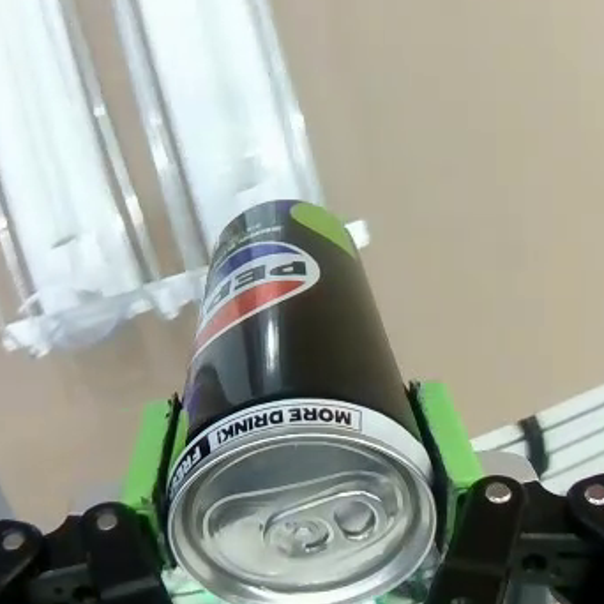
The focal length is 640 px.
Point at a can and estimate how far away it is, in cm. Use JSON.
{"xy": [299, 483], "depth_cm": 10.7}
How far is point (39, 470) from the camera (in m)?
0.422
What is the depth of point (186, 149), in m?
0.395
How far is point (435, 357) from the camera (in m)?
0.432
